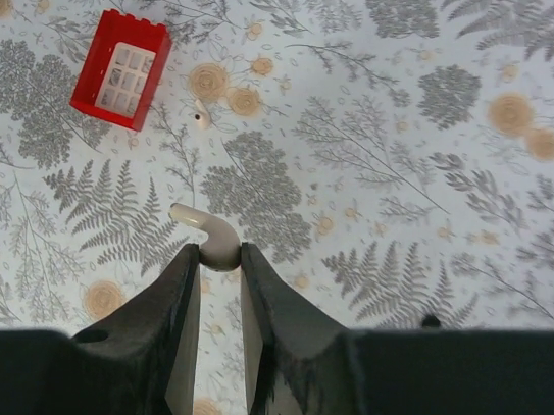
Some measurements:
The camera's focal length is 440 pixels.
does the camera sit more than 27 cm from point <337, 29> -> yes
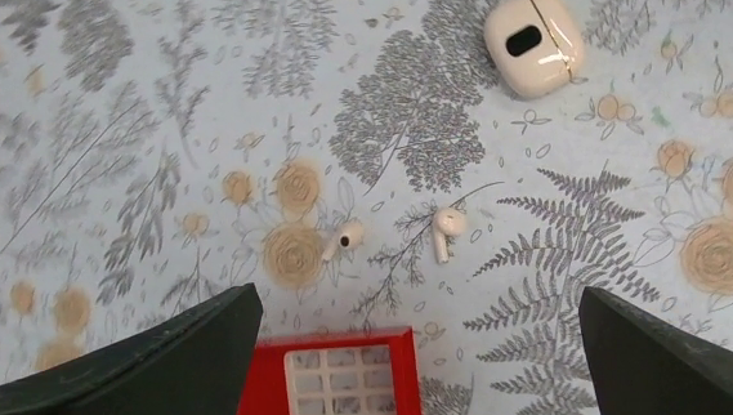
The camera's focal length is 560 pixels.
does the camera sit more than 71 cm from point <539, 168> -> no
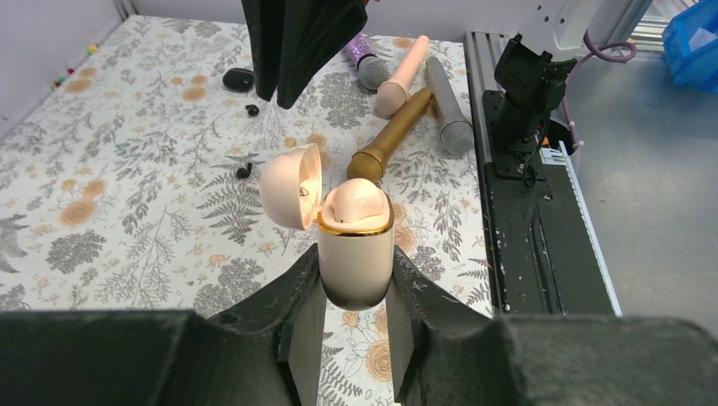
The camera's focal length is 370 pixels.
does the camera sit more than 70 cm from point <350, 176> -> no
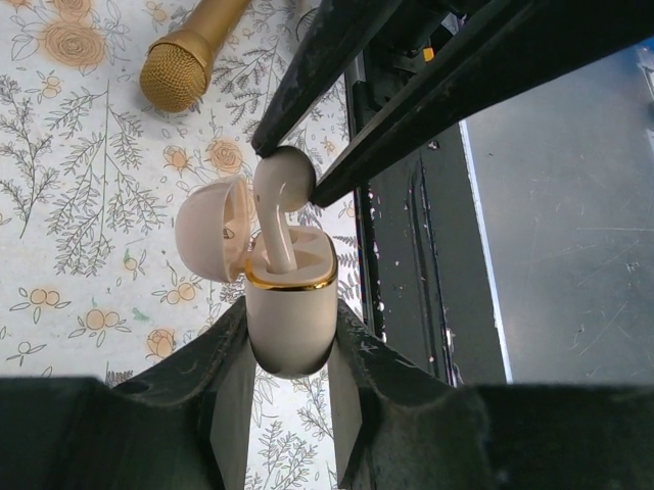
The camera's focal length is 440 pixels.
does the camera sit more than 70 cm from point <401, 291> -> no
